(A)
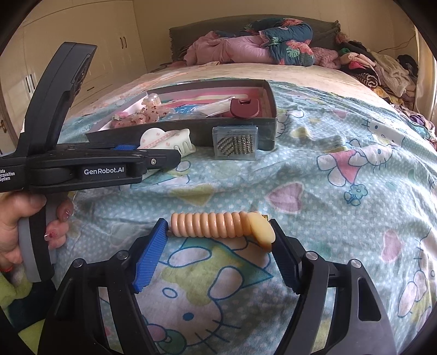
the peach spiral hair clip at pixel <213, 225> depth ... 0.10m
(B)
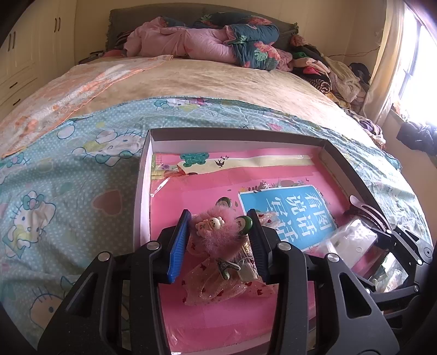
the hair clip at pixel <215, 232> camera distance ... 0.10m
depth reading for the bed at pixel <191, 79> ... 0.47m
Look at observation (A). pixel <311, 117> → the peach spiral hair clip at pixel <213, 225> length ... 0.23m
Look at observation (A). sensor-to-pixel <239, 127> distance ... 0.15m
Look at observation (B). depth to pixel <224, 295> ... 0.09m
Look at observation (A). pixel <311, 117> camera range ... 0.22m
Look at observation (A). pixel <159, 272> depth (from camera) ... 0.10m
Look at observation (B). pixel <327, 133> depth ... 0.36m
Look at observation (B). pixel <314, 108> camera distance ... 0.54m
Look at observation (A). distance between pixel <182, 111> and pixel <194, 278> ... 0.28m
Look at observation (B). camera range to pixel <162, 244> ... 0.08m
